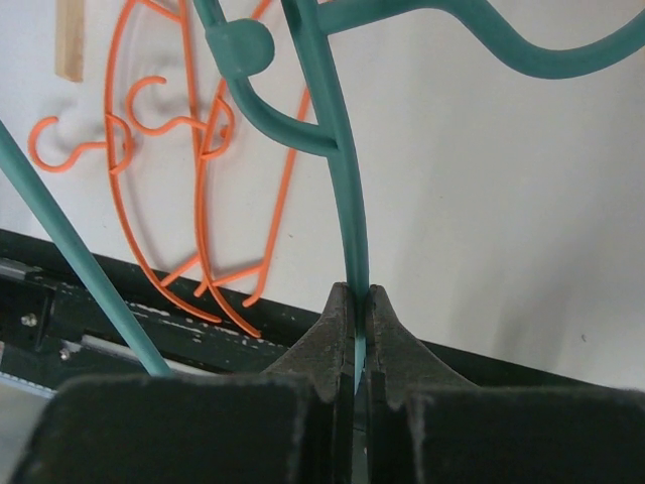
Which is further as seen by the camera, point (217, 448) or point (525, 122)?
point (525, 122)

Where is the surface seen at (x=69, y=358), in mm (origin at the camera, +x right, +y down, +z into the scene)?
(-277, 128, 506)

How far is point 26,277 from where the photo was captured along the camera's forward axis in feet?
1.689

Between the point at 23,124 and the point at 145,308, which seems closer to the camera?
the point at 145,308

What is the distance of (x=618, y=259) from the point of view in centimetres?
36.9

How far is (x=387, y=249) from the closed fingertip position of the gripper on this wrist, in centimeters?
28.0

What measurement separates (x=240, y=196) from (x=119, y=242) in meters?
0.149

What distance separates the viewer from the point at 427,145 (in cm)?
41.3

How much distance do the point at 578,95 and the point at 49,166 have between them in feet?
1.820

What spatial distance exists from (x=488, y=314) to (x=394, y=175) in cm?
16.0

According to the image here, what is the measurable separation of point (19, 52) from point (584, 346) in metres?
0.681

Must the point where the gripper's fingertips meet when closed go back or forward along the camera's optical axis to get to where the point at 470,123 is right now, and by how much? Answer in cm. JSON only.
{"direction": "forward", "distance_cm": 25.4}

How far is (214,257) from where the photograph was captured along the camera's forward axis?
470mm

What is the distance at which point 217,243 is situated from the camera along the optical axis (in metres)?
0.469

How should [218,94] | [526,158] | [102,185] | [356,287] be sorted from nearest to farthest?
[356,287], [526,158], [218,94], [102,185]

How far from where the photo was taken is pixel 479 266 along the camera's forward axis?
1.315 ft

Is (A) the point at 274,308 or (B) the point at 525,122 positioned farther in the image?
(A) the point at 274,308

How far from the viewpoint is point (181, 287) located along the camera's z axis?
48.0 centimetres

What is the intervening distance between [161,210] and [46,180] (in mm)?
148

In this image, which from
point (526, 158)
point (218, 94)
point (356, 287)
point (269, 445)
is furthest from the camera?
point (218, 94)

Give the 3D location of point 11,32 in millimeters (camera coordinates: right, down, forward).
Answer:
(-354, -240, 534)

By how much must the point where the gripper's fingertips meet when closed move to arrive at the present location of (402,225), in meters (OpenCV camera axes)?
(0.065, -0.033, 0.271)

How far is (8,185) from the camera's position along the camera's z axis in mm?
533

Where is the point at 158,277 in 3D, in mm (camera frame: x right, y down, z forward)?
(-174, 39, 487)

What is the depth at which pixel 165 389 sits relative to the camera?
1.37 inches

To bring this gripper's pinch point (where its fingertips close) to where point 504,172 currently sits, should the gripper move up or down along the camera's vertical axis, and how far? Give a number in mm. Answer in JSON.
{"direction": "up", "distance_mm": 82}

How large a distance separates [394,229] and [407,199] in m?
0.032
